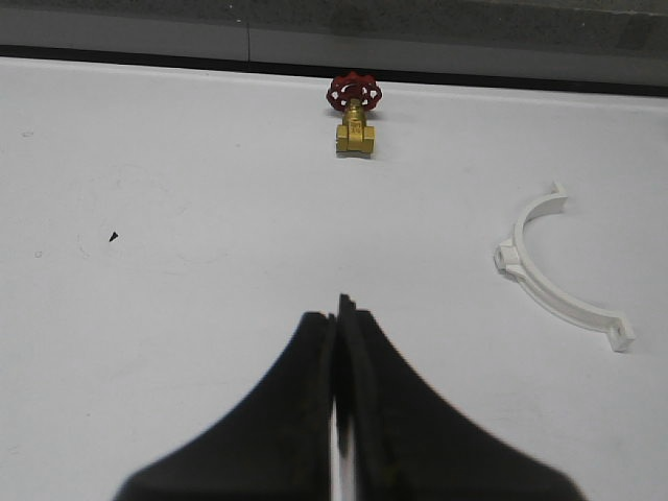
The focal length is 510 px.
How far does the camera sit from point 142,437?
0.298m

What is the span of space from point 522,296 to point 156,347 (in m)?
0.261

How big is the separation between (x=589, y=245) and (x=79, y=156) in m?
0.431

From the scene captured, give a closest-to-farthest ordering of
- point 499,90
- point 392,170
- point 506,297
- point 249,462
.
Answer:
point 249,462 → point 506,297 → point 392,170 → point 499,90

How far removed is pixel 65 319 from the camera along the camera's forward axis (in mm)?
341

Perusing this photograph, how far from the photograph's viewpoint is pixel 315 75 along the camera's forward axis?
549 mm

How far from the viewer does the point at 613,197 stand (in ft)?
1.501

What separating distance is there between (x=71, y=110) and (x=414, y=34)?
1.099 feet

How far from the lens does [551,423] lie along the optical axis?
32.2 centimetres

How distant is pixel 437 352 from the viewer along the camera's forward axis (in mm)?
348

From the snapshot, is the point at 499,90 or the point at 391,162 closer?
the point at 391,162

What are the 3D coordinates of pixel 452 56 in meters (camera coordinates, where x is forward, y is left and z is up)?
(0.531, -0.121, 0.176)

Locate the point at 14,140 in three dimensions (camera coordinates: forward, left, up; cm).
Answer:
(44.5, 27.6, 7.5)

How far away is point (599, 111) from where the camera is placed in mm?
541

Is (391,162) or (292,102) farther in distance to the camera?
(292,102)

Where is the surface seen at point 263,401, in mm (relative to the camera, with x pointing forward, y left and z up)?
(80, 11, -27)

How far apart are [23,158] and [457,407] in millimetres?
394

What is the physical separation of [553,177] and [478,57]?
0.152 metres

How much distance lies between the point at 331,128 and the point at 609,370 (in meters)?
0.304

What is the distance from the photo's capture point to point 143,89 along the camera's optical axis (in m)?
0.505

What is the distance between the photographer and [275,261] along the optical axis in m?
0.386

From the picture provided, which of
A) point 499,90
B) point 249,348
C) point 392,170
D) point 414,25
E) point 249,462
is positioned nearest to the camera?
point 249,462

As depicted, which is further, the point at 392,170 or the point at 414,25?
the point at 414,25
